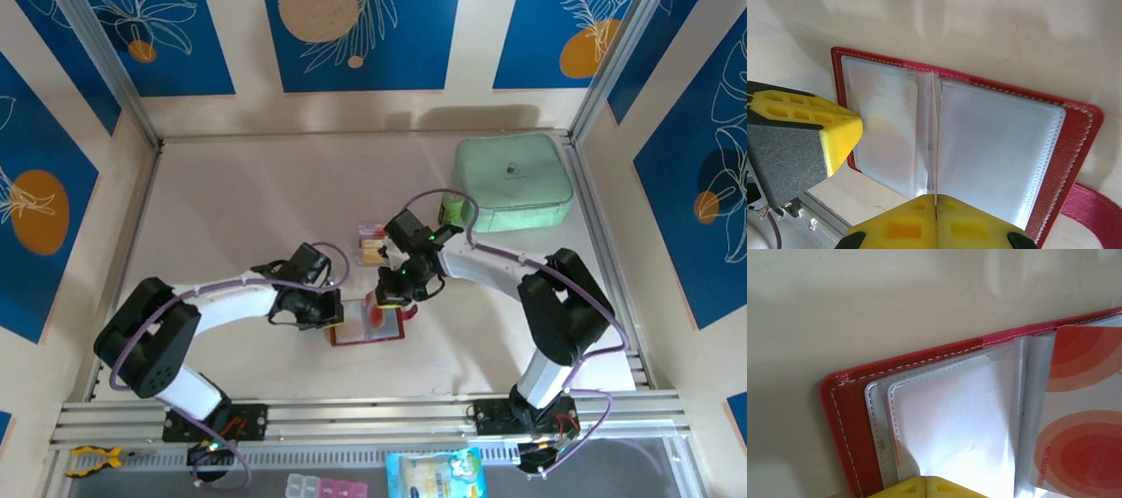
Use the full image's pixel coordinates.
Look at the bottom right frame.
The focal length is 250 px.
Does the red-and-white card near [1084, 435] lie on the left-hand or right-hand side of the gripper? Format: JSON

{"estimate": "right"}

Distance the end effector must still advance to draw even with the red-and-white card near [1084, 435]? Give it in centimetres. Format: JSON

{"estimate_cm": 1.4}

